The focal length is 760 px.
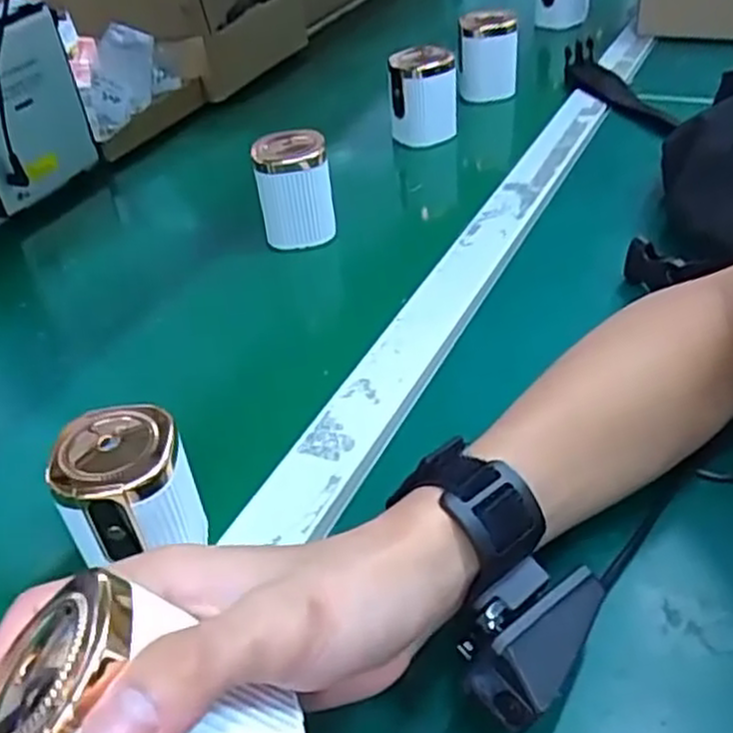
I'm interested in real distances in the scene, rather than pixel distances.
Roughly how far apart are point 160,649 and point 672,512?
0.862ft

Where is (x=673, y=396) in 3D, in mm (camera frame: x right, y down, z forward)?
(129, 13, 326)

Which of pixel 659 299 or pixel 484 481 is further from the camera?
pixel 659 299

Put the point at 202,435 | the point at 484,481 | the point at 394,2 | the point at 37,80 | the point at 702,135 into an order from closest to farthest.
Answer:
1. the point at 484,481
2. the point at 702,135
3. the point at 37,80
4. the point at 202,435
5. the point at 394,2

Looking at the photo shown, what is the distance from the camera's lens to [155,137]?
77.4 centimetres

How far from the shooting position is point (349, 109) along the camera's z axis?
97.0 centimetres

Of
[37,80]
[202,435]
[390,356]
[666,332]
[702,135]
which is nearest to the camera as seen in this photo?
[666,332]

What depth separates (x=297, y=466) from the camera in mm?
392

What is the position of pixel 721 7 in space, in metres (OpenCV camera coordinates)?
(0.361, -0.365, 0.806)

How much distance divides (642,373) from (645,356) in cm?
1.3

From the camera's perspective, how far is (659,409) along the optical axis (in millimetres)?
323

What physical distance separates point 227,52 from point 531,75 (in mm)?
368

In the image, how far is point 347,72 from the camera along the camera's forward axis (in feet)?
3.14

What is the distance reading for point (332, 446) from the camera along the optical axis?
0.40 metres

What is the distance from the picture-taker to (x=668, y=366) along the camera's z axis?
1.074 feet

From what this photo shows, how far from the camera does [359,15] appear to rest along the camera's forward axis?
3.659ft

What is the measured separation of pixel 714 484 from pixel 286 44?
0.76m

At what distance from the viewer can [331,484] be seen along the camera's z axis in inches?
14.96

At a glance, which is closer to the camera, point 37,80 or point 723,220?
point 723,220

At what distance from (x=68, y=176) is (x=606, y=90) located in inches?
20.19

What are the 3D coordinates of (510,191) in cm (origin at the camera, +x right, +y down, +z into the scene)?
(11.2, -13.7, 60.6)

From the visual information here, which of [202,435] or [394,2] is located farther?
[394,2]

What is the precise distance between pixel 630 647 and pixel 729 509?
9.3 cm
